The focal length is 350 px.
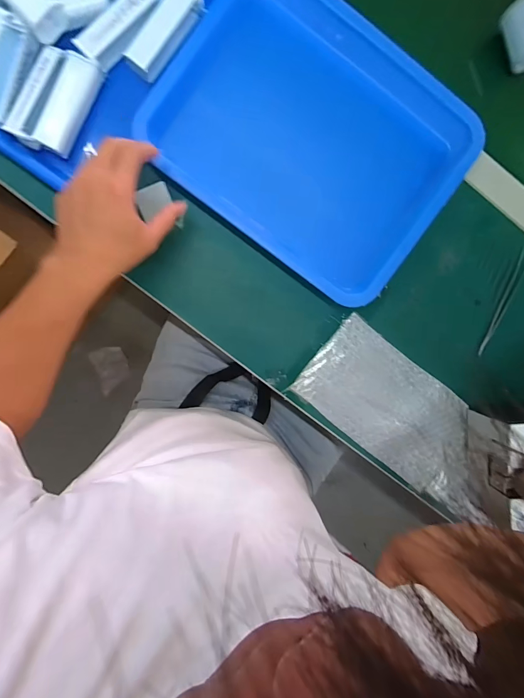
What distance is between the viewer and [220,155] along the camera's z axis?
0.440 metres

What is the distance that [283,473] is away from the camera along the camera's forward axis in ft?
1.336

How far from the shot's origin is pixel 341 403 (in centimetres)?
44.3

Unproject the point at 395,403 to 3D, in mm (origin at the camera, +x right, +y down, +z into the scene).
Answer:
(169, 69, 450)

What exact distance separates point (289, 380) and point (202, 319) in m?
0.152

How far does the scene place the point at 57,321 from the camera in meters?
0.336

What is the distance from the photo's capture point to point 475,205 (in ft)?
1.476

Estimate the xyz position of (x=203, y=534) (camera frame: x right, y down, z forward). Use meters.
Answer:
(-0.041, 0.130, 0.250)

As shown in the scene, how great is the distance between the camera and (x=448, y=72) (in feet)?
1.732

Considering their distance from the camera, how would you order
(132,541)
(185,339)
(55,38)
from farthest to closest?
(185,339)
(55,38)
(132,541)

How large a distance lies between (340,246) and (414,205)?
95 millimetres

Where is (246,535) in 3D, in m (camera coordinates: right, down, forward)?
(-0.012, 0.145, 0.275)

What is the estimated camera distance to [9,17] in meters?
0.368

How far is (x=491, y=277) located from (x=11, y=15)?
0.605 m

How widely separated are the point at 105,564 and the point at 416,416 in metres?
0.373

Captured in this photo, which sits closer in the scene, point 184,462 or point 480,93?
point 184,462

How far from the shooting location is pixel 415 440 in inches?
17.60

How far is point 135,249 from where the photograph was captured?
34.6 centimetres

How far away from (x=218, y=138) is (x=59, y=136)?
17.7 cm

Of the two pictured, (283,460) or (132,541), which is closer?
(132,541)

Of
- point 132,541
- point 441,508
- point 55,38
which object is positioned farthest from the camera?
point 441,508

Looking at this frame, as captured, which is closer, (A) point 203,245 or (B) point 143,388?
(A) point 203,245

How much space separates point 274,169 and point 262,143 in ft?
0.109
